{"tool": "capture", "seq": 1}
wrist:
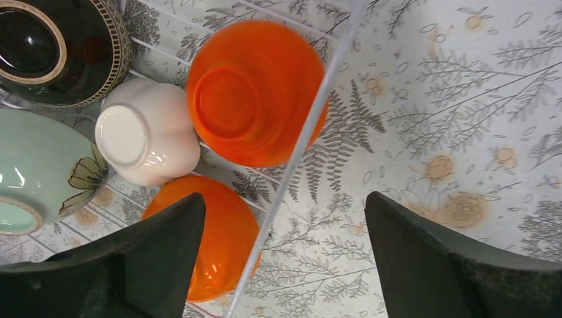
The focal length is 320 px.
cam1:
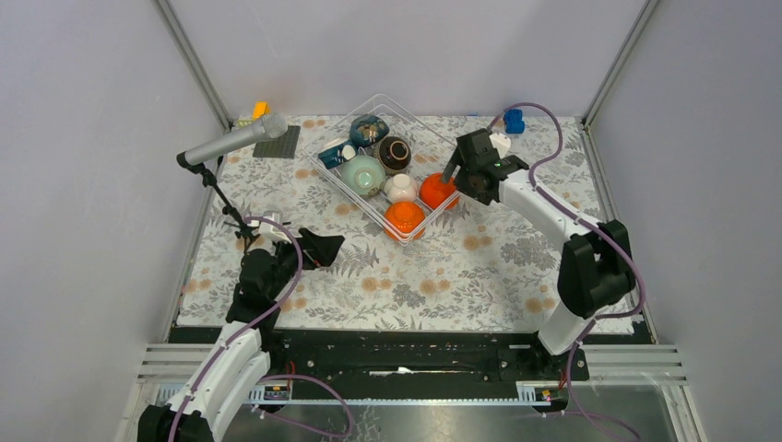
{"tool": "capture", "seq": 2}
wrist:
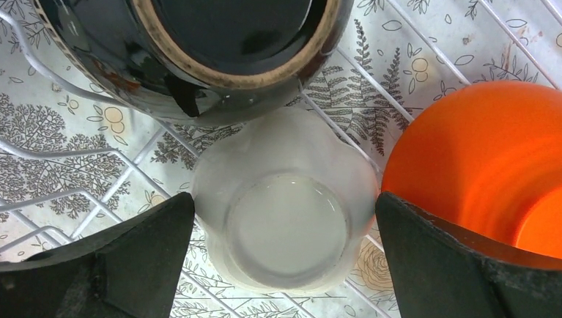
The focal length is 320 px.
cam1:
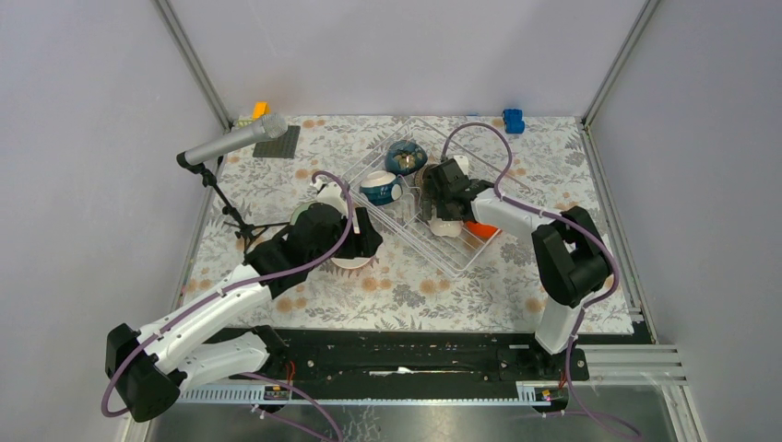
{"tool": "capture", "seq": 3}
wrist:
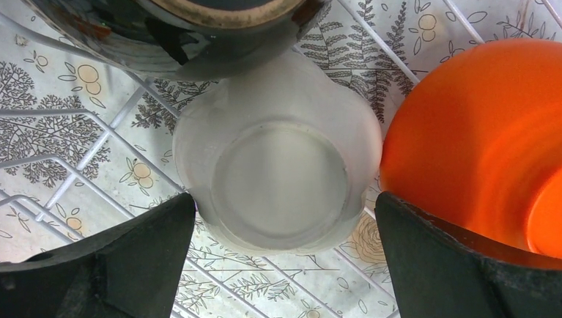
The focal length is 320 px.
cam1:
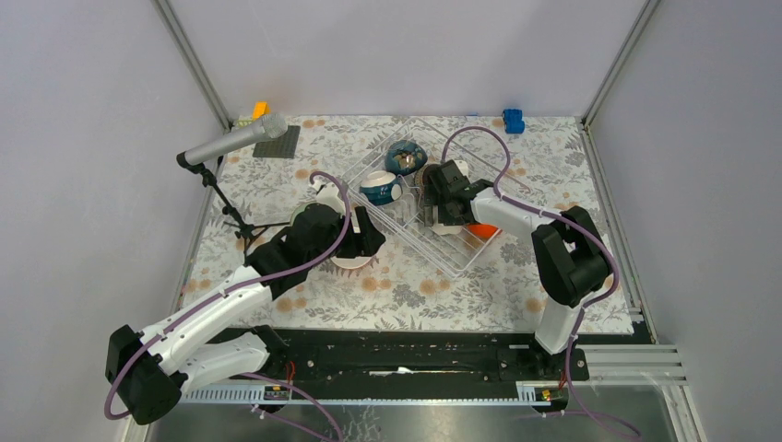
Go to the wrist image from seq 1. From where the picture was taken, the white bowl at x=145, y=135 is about 25 cm away.
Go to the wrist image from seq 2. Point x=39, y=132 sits 20 cm from the camera.
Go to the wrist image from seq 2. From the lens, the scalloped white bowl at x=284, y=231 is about 13 cm away.
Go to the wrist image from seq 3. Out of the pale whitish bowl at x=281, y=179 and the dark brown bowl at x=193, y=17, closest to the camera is the dark brown bowl.
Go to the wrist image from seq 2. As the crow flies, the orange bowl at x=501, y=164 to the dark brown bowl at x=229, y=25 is 11 cm.
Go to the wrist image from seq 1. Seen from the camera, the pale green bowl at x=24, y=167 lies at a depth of 25 cm.
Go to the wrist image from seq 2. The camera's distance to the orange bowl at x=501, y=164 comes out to 12 cm.
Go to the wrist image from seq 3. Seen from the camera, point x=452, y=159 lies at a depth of 12 cm.
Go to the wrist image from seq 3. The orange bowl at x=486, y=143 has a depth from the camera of 11 cm.
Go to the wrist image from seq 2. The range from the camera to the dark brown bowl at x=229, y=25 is 8 cm.
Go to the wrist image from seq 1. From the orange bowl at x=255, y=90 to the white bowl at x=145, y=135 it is 11 cm.
